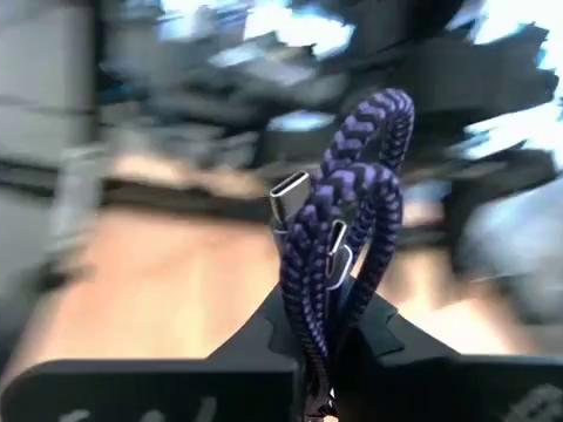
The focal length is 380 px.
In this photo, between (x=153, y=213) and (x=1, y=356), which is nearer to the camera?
(x=1, y=356)

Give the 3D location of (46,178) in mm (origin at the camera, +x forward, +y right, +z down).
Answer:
(626, -390, -54)

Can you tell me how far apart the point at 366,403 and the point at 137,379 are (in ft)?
0.156

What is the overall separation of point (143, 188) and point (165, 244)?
5.81 inches

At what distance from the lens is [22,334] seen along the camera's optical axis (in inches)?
16.81

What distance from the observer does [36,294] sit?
0.474 m

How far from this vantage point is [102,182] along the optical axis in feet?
2.225

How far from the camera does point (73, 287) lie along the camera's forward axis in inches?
19.54

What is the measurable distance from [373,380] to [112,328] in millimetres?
473

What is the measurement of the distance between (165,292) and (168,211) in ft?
0.630

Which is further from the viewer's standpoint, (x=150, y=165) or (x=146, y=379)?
(x=150, y=165)

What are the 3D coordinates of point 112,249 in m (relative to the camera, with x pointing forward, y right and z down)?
(0.573, -0.256, 0.058)

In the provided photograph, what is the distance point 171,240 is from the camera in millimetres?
626

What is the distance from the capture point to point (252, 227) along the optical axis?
721mm

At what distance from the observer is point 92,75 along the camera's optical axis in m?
0.501

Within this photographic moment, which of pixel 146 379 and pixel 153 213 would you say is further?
pixel 153 213

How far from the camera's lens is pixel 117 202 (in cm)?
65.7

